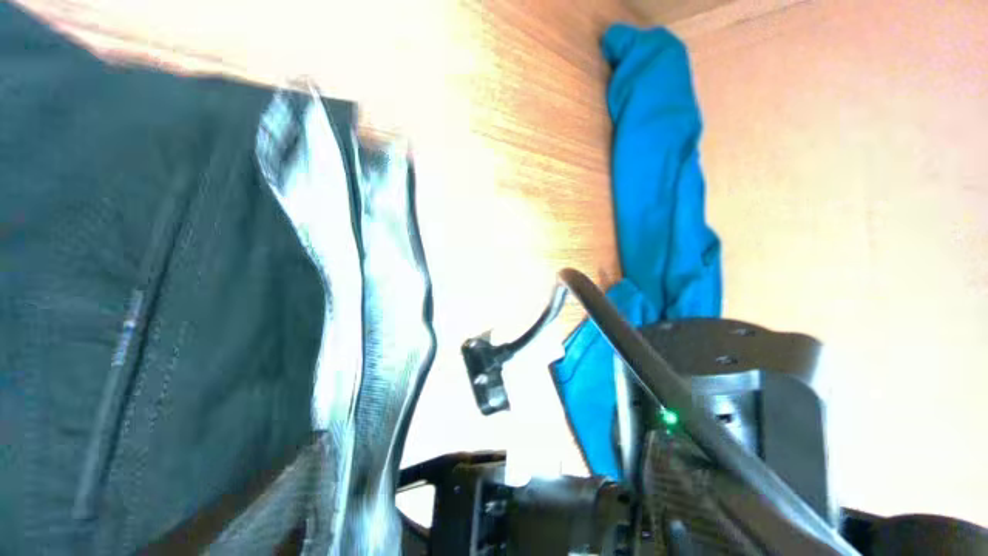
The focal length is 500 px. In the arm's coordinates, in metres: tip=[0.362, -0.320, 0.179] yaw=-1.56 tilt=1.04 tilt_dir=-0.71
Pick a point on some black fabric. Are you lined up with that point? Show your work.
Black fabric: pixel (162, 291)
Going straight down, the gripper lands at: (171, 424)
Error right in the image ≈ -0.012 m
Error up in the image ≈ 0.058 m
Image right, in the arm's axes = (cos(yaw), sin(yaw)) = (cos(-1.56), sin(-1.56)) = (0.011, -1.000)
Image up, in the arm's axes = (-sin(yaw), cos(yaw)) = (1.000, 0.011)
Move = error right × image right + error up × image up = -0.012 × (0.011, -1.000) + 0.058 × (1.000, 0.011) = (0.058, 0.013) m
Goal = tip + move = (0.362, -0.320) + (0.058, 0.013) = (0.420, -0.307) m
Length of the move = √(0.058² + 0.013²) = 0.059 m
Lined up (within 0.02 m)? 0.059 ≥ 0.02, so no
